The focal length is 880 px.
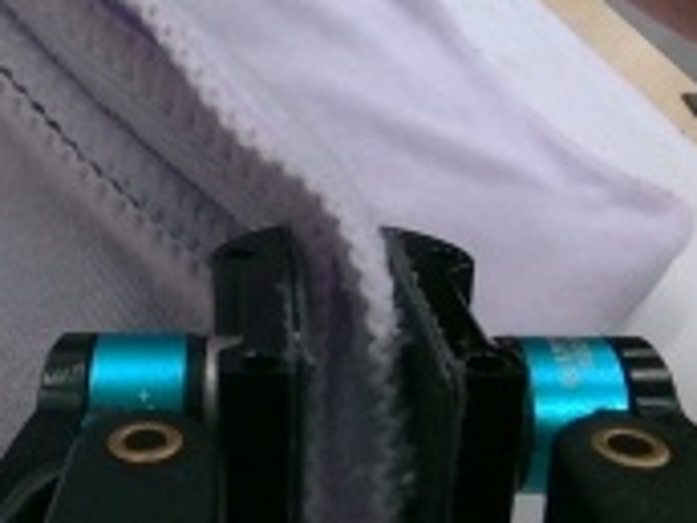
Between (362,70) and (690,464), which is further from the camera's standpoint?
(362,70)

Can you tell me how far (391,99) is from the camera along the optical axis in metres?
0.293

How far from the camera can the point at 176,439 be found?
2.71 inches

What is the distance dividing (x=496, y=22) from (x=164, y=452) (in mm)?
366

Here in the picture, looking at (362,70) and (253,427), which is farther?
(362,70)

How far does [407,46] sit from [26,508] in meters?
0.274

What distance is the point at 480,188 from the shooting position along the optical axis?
0.284m

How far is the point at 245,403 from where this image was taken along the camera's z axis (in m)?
0.076

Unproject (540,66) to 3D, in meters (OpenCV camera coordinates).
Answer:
(0.083, -0.085, 0.396)

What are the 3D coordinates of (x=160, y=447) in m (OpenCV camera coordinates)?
(-0.015, 0.015, 0.070)

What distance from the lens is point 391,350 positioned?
0.093 m

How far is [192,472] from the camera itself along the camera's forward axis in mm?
65

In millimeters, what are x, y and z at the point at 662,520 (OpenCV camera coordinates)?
(22, 19, 65)

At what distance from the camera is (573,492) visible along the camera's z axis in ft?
0.231

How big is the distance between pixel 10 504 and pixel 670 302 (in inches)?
11.96

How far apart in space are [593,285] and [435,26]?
0.118 metres

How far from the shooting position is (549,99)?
38.3cm

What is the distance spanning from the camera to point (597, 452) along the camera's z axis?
0.073m

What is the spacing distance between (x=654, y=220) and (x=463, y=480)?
0.837 ft

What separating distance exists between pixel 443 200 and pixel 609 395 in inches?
7.61
